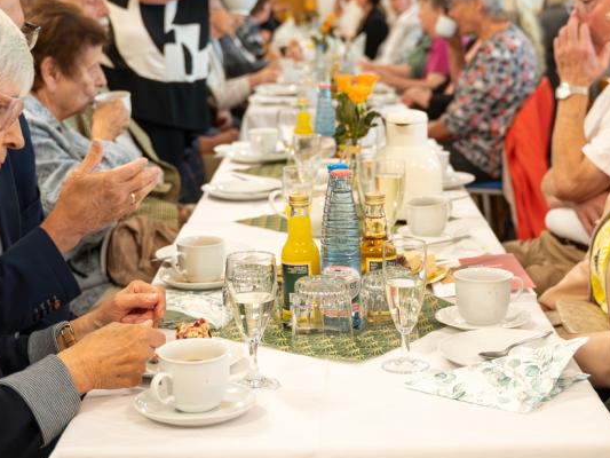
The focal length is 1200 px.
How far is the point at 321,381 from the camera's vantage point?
1.72 metres

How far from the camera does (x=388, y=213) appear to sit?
2744 mm

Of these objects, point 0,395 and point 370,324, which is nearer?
point 0,395

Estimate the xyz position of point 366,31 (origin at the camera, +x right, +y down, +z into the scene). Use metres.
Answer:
(0.52, -1.65, 10.09)

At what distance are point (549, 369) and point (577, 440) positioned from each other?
206 mm

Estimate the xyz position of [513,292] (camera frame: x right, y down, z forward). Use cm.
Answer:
(39, 12, 220)

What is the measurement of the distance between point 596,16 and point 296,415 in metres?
2.49

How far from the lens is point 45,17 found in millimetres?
3077

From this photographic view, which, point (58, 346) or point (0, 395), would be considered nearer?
point (0, 395)

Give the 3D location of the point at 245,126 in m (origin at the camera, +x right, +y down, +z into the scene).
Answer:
(-0.29, -0.49, 5.82)

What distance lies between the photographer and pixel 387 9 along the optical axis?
1160 centimetres

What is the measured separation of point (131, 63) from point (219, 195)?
5.17 feet

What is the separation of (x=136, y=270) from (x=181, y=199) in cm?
186

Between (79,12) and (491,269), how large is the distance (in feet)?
5.20

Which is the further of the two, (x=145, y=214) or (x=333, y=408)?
(x=145, y=214)

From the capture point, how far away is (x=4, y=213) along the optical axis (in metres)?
2.49

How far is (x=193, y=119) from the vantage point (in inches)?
190

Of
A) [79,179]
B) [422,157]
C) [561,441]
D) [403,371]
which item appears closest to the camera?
[561,441]

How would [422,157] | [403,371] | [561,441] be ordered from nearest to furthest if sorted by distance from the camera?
[561,441] → [403,371] → [422,157]

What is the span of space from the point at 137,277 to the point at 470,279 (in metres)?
1.32

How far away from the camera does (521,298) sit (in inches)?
85.4

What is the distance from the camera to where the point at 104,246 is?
3.07 metres

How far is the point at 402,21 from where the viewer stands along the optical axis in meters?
8.87
